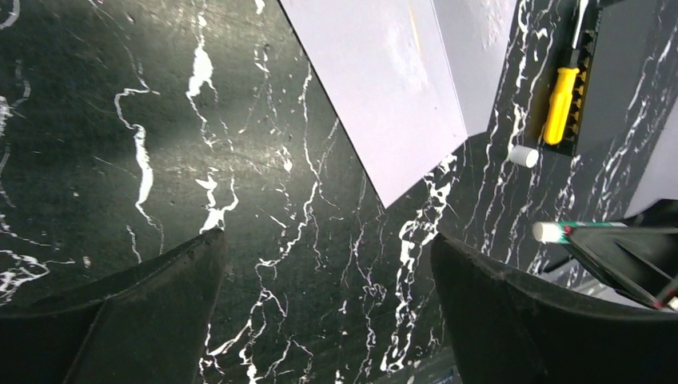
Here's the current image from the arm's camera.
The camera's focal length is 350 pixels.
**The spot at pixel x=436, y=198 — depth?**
roughly 34.6 centimetres

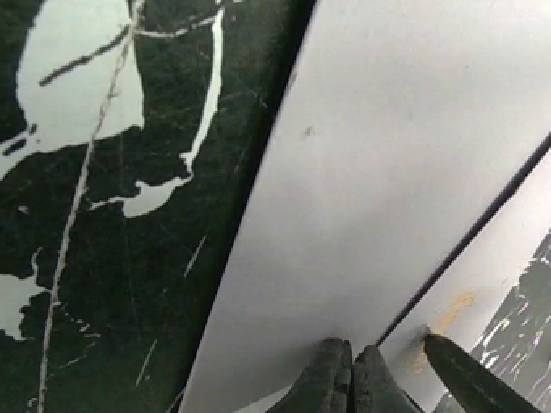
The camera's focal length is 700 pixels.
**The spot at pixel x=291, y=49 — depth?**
roughly 8.7 centimetres

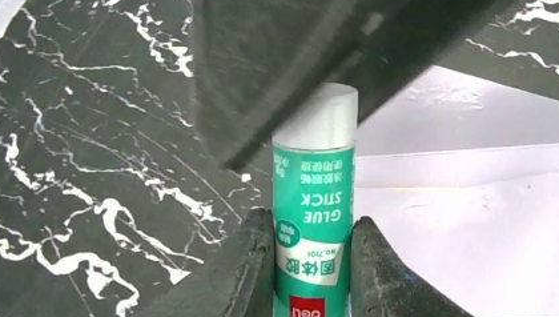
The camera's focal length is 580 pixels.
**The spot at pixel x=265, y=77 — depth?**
roughly 10.4 centimetres

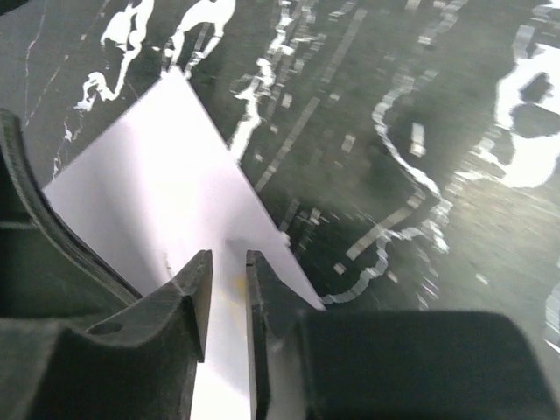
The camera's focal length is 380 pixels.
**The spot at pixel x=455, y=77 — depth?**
roughly 13.7 centimetres

